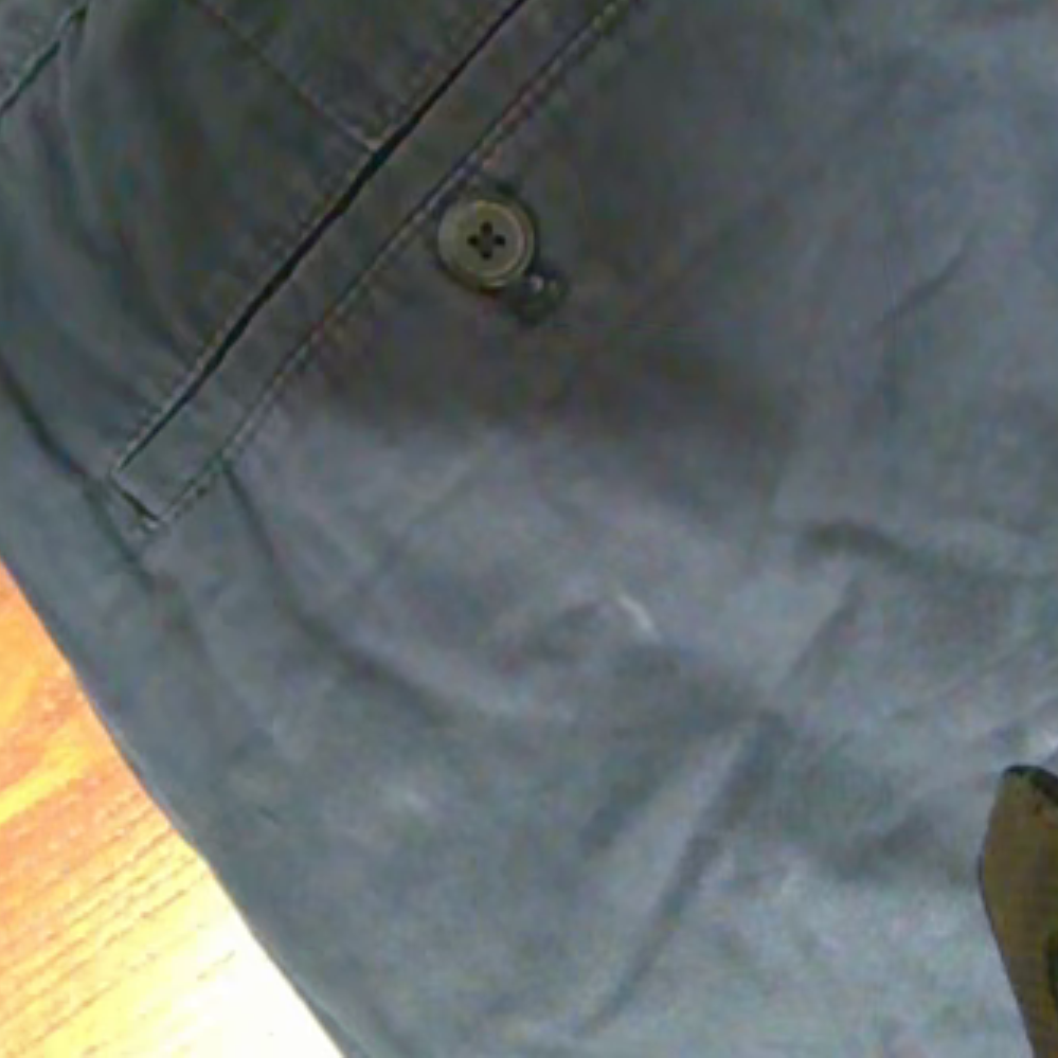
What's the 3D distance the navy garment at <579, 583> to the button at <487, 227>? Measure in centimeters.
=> 5.9 centimeters
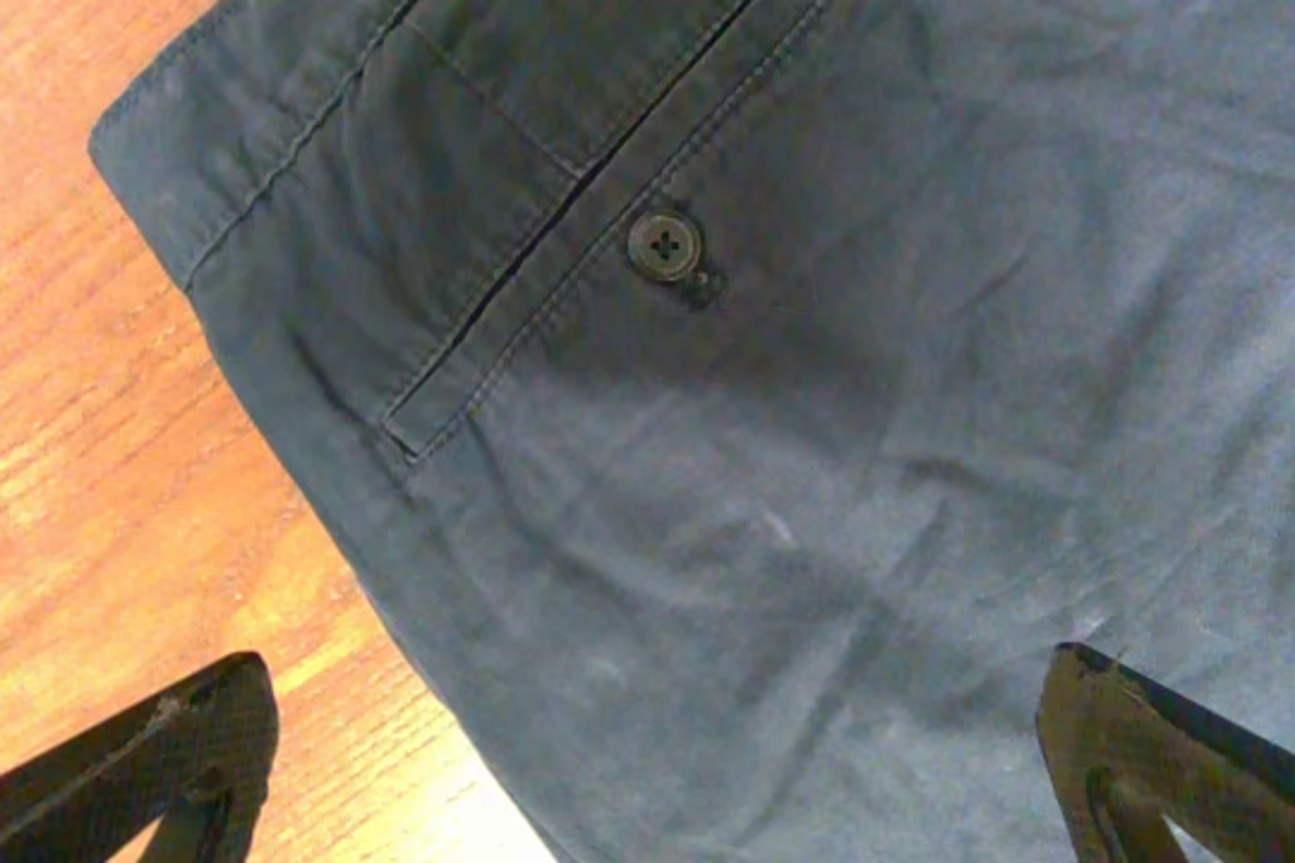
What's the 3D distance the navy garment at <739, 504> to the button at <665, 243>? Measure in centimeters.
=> 5.8 centimeters
